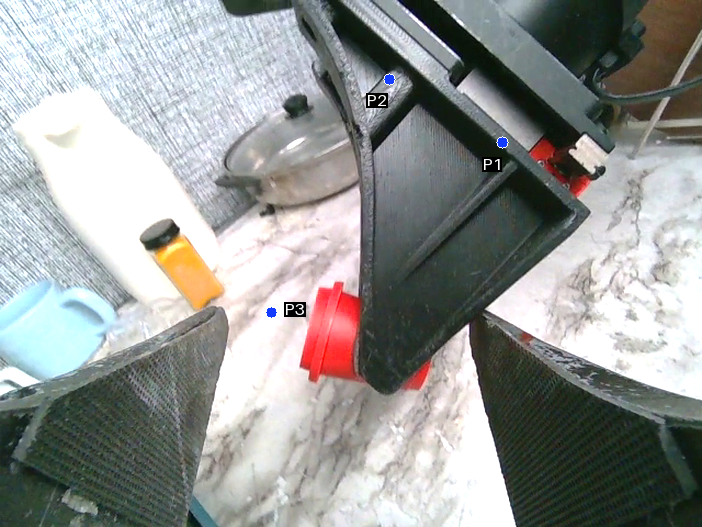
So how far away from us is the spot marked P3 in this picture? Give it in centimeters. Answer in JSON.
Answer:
{"result_cm": 46.3}
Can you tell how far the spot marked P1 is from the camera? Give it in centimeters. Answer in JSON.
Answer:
{"result_cm": 11.2}
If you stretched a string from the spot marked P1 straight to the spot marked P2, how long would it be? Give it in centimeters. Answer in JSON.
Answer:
{"result_cm": 3.5}
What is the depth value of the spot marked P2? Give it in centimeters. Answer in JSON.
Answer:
{"result_cm": 11.9}
